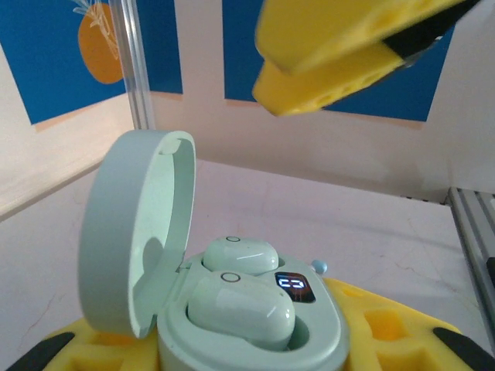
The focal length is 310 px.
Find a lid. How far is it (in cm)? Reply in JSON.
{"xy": [114, 285], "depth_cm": 4.8}
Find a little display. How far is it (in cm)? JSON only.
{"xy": [295, 284], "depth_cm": 7.6}
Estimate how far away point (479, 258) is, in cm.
42.9
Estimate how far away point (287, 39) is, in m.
0.077
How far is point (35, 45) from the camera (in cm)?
52.7
